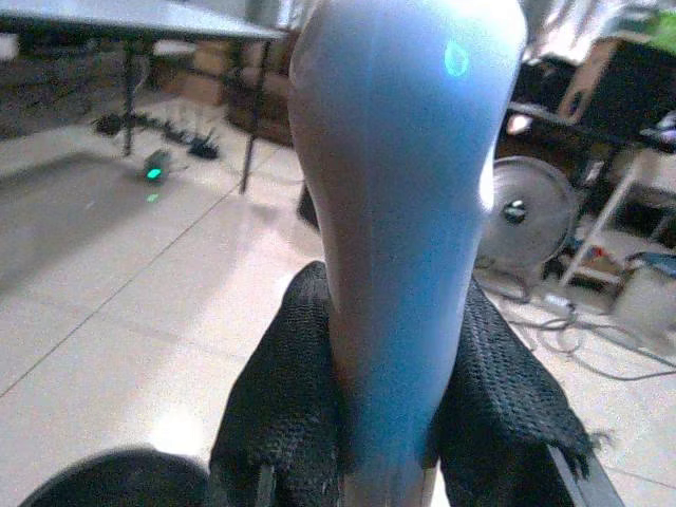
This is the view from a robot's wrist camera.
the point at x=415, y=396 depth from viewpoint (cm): 6.1
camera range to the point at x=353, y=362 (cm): 6.3
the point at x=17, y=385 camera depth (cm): 83.7
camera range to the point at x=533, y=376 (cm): 6.3
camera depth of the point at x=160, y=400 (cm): 88.3
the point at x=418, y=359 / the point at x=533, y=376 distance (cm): 1.8
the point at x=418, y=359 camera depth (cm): 5.9
